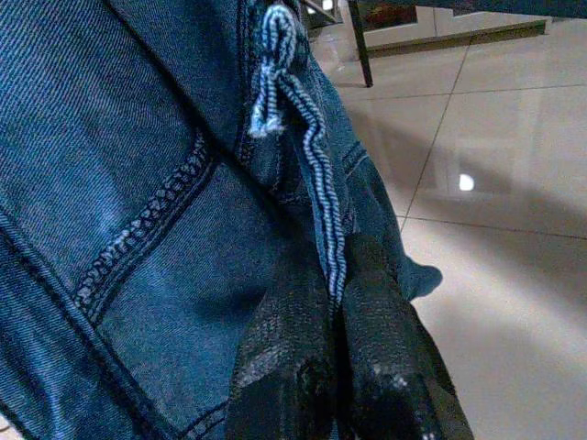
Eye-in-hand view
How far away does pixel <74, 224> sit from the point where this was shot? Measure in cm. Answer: That's 10.5cm.
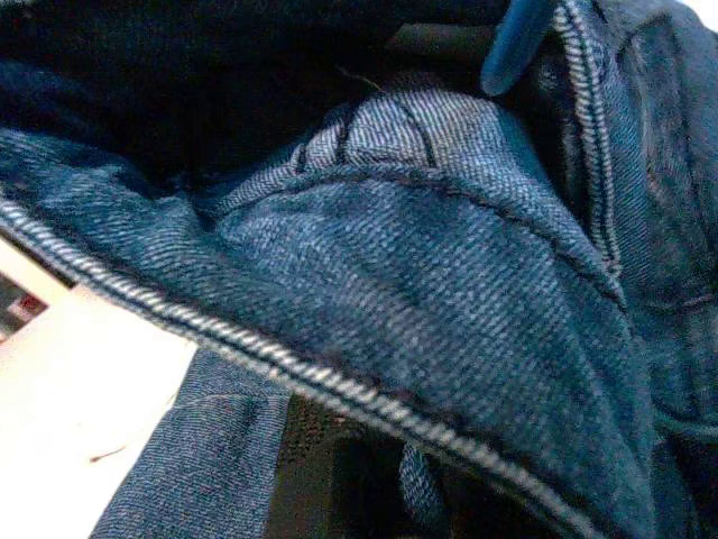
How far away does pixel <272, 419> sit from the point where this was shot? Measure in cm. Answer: That's 10.1cm.
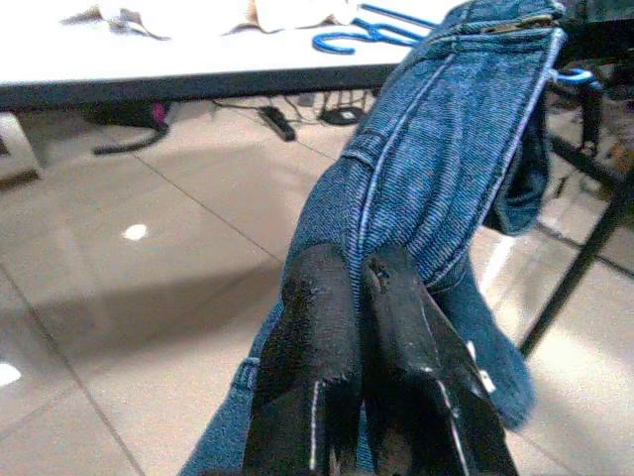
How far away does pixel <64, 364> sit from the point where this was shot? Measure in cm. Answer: That's 84.2cm.
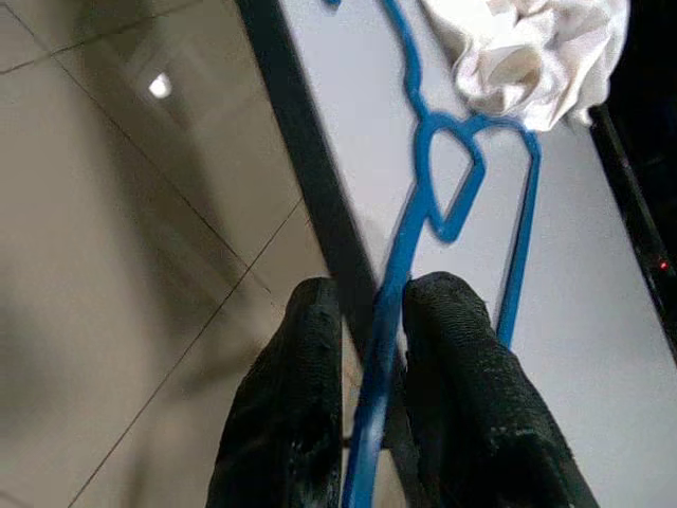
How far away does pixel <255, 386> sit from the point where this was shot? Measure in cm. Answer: That's 6.7cm.
